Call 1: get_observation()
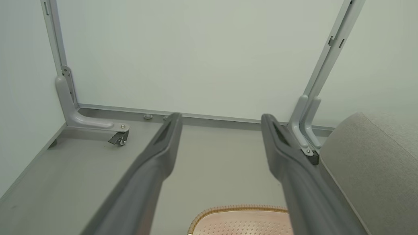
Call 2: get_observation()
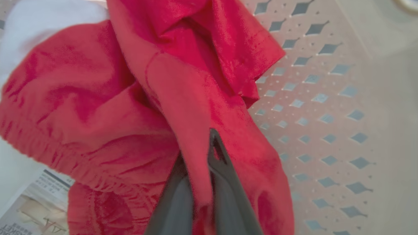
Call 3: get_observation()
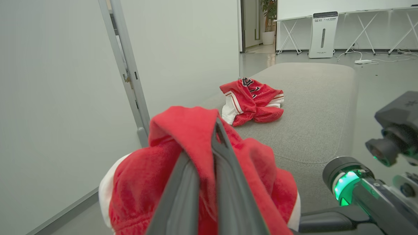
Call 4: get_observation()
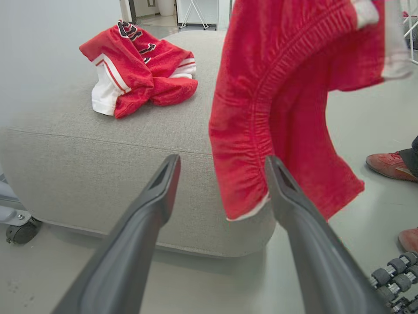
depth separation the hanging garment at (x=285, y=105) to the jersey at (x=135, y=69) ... 15.4 cm.
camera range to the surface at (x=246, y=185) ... 17.5 cm.
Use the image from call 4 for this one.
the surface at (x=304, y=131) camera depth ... 19.2 cm.
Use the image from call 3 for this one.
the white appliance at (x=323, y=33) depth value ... 259.8 cm.
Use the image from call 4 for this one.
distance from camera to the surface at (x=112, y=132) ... 34.1 cm.
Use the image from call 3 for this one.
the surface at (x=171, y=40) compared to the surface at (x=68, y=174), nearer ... The surface at (x=68, y=174).
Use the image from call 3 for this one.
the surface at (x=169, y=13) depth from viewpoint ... 81.8 cm.
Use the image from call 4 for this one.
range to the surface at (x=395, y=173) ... 68.9 cm.
